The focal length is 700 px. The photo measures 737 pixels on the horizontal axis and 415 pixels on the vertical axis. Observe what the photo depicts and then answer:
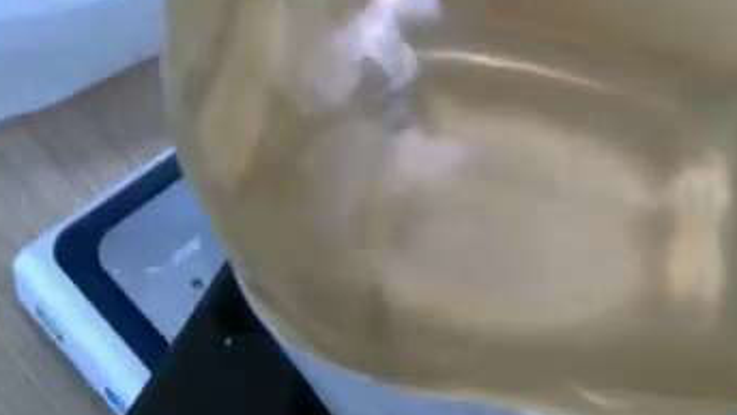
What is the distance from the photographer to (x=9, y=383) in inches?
13.33

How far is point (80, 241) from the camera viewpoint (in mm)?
309

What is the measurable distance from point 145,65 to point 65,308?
0.15 metres

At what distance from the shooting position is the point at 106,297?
30.4 cm

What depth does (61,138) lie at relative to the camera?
0.38m

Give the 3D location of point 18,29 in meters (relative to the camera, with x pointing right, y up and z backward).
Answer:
(-0.150, 0.079, -0.328)

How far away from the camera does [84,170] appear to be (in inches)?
14.79

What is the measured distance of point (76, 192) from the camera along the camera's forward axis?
370 millimetres

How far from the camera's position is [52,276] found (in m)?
0.30

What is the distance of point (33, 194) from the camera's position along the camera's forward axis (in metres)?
0.37

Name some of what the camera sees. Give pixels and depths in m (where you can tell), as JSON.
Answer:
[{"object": "bottle", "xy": [658, 91]}, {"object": "scanner", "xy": [121, 274], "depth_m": 0.307}]

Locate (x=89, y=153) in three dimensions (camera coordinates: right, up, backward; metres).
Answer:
(-0.138, 0.028, -0.380)
